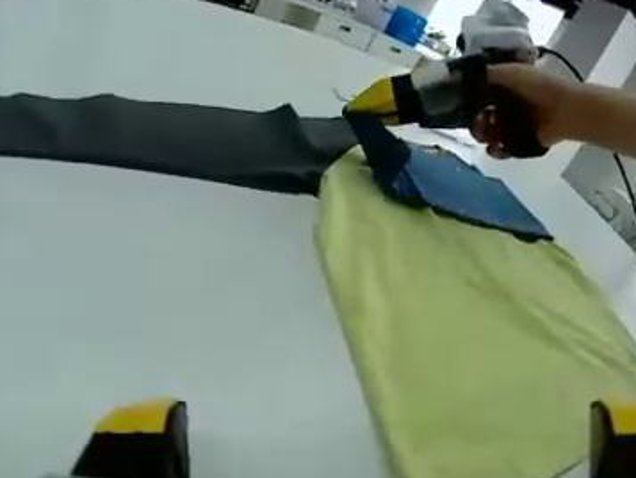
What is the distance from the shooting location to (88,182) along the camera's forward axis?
0.689ft

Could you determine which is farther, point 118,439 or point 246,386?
point 246,386

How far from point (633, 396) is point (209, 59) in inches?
25.58

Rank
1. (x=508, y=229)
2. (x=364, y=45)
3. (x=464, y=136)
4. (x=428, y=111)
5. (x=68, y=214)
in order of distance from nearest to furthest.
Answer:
1. (x=68, y=214)
2. (x=428, y=111)
3. (x=508, y=229)
4. (x=464, y=136)
5. (x=364, y=45)

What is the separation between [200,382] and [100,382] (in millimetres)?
45

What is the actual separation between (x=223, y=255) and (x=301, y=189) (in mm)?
105

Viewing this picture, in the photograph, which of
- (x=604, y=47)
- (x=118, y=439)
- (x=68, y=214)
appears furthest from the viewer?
(x=604, y=47)

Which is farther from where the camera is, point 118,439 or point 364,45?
point 364,45

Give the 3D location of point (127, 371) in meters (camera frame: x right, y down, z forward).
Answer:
(-0.083, 0.054, 0.137)

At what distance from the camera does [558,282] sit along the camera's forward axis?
344 millimetres

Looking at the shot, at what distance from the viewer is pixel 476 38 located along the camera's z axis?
287mm

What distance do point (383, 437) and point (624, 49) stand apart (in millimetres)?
5187

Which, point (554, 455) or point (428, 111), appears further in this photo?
point (428, 111)

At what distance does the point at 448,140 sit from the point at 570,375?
474 mm

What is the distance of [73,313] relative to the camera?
14.5 centimetres

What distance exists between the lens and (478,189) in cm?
44.7

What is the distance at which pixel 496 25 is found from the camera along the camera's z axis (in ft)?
0.924

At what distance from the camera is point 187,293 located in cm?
18.2

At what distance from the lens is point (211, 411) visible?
139 millimetres

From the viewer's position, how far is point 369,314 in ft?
0.706

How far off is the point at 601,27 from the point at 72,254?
202.90 inches

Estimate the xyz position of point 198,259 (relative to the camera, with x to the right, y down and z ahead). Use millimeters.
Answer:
(-67, 11, 202)

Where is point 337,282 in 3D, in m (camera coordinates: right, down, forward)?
(0.012, 0.026, 0.227)
